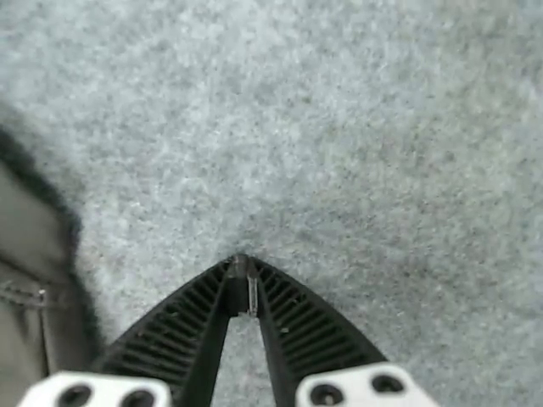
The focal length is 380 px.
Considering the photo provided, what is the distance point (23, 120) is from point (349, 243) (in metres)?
0.099

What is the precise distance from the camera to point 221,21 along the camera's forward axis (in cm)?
10.2

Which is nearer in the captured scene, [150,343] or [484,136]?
[150,343]

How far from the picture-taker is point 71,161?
109mm

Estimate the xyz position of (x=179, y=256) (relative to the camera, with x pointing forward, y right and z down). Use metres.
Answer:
(0.116, -0.025, 0.017)

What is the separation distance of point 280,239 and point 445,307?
57mm

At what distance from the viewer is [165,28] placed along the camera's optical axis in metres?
0.102

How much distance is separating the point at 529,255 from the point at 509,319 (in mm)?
22

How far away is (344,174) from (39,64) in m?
0.089

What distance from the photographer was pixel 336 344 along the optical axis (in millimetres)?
87

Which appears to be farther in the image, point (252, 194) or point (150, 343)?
point (252, 194)

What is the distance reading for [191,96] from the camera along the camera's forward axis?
0.106 meters

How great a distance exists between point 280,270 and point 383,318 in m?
0.040

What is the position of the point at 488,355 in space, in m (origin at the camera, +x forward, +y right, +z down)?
(0.126, 0.074, 0.051)

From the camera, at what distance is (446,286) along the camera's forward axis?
12.1cm

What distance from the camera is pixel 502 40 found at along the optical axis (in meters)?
0.105

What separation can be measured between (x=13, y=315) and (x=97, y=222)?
0.032m

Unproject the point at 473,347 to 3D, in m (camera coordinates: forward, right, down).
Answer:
(0.126, 0.069, 0.047)

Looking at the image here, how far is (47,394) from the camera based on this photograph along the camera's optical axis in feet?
0.228

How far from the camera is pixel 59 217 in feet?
0.360
